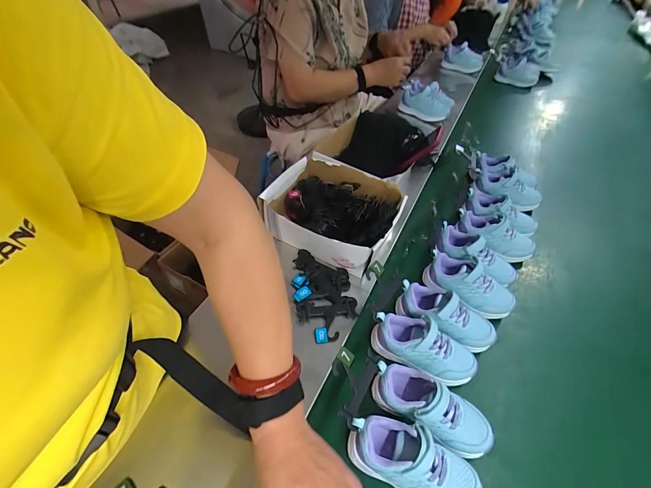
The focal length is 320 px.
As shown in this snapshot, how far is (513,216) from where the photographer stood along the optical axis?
27.84 inches

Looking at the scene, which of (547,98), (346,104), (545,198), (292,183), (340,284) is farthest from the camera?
(547,98)

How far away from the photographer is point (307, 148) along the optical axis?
1.063 m

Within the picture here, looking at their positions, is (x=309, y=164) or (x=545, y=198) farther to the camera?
(x=545, y=198)

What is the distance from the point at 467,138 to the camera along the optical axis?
3.367 ft

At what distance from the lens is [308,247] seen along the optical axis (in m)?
0.608

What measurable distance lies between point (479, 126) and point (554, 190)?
1.635 feet

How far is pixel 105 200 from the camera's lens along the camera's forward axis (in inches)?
8.05

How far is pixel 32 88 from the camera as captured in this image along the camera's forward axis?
14.1cm

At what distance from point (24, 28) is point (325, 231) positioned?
0.434 m

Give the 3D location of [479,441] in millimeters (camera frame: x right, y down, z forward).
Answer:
(200, 256, 416)

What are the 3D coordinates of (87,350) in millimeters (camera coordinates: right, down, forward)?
(-136, 61, 184)

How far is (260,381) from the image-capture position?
0.976ft

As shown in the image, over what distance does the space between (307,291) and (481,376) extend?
314mm

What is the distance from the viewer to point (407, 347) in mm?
490

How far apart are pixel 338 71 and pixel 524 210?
603mm

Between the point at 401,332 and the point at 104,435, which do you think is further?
the point at 401,332

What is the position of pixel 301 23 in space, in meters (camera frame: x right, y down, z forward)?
(-0.061, -0.565, 0.824)

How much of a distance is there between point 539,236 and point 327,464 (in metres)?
0.688

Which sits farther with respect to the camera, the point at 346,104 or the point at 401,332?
the point at 346,104

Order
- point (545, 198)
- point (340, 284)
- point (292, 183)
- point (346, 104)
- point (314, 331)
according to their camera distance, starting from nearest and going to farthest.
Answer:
point (314, 331), point (340, 284), point (292, 183), point (545, 198), point (346, 104)

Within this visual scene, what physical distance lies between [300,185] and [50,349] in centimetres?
52.3

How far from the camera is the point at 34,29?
141 millimetres
